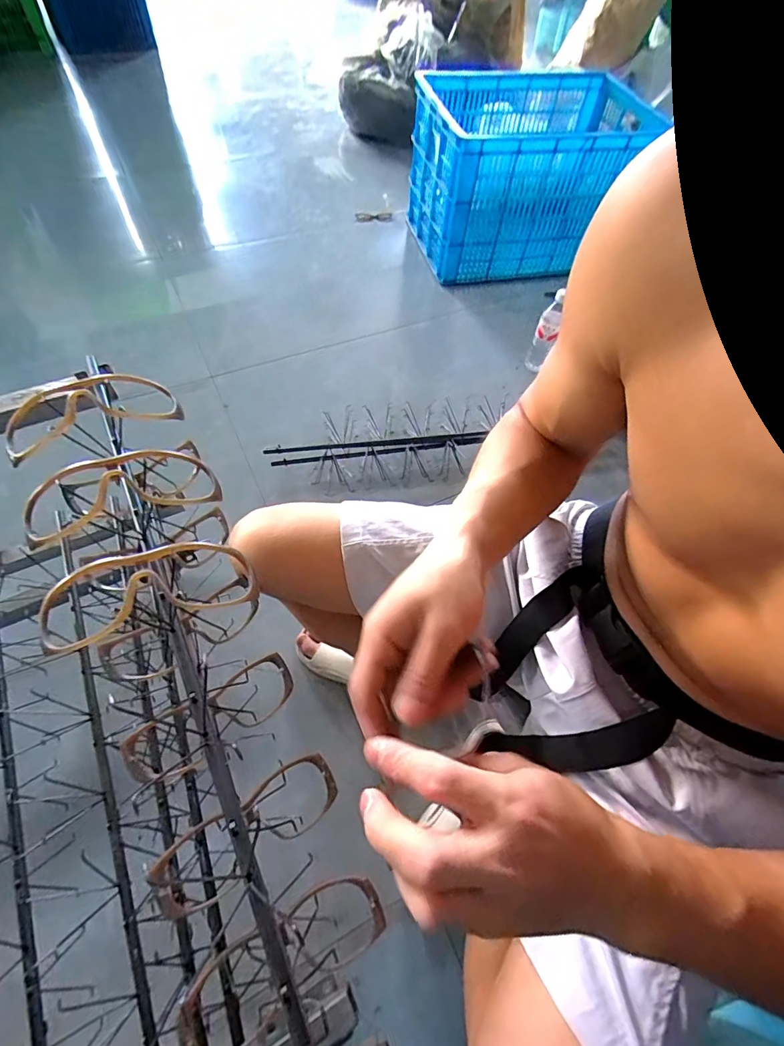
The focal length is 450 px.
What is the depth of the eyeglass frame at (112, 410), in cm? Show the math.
Edge pixels: (4, 435), (168, 389)
Physical span: about 14.2 cm
Span in the image = sqrt((168 - 4)^2 + (435 - 389)^2) = 170 px
Distance from the camera = focal length * physical span / span in the image = 450 * 14.2 / 170 = 37.6 cm
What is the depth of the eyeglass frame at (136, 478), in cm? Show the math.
Edge pixels: (23, 518), (210, 468)
Physical span: about 14.9 cm
Span in the image = sqrt((210 - 23)^2 + (518 - 468)^2) = 194 px
Distance from the camera = focal length * physical span / span in the image = 450 * 14.9 / 194 = 34.6 cm
